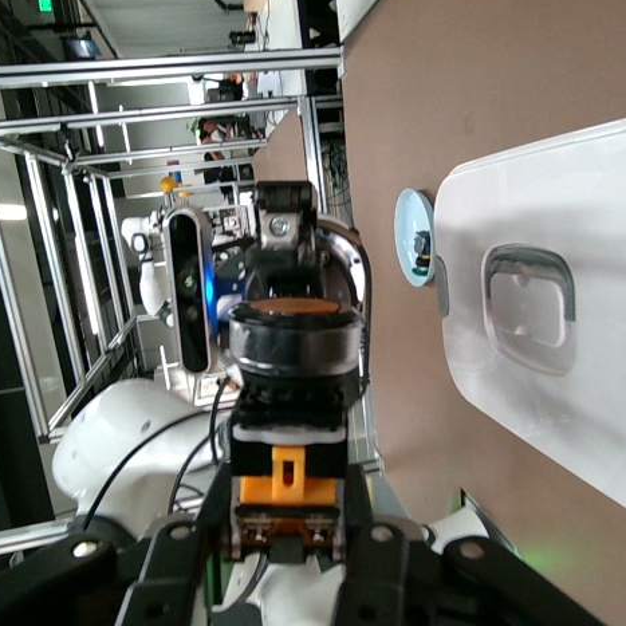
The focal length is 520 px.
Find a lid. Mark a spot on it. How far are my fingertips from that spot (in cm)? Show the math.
Where the fingertips would meet: at (294, 495), depth: about 16.4 cm
Lid: at (595, 247), depth: about 31.6 cm
Ahead = object depth - fingertip depth = 31.6 - 16.4 = 15.2 cm
Right of the fingertips: about 17.4 cm
Down from the fingertips: about -9.6 cm
Total distance = sqrt(ahead^2 + right^2 + down^2) = sqrt(15.2^2 + 17.4^2 + (-9.6)^2) = 25.0 cm
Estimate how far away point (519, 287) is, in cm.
40.5
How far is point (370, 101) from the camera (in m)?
1.15
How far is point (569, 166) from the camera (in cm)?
33.0
